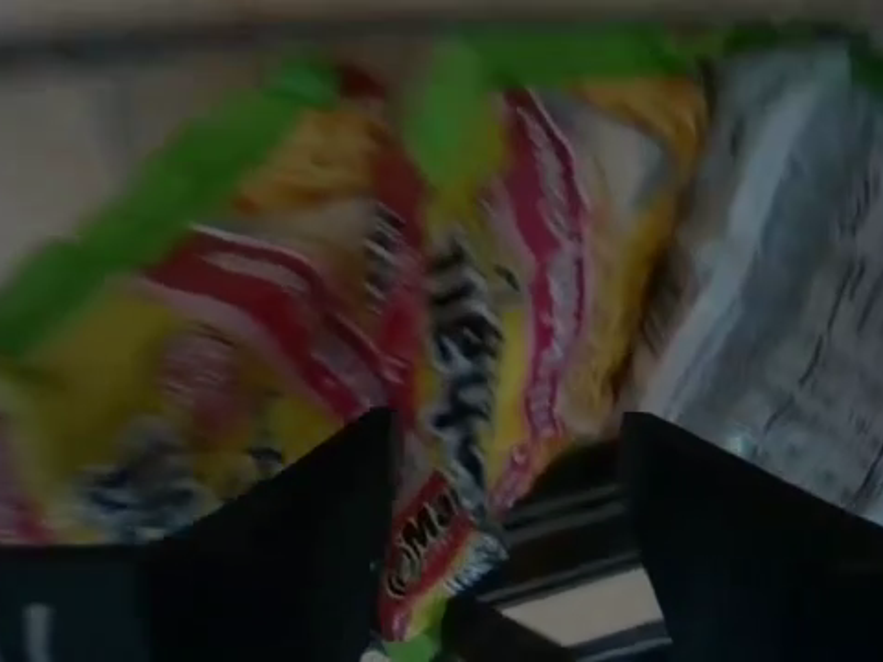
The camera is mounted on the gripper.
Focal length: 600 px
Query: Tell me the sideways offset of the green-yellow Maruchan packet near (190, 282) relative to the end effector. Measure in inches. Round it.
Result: That's 2 inches left.
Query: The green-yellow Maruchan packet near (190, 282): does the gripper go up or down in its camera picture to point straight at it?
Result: It has to go up to point at the green-yellow Maruchan packet near (190, 282).
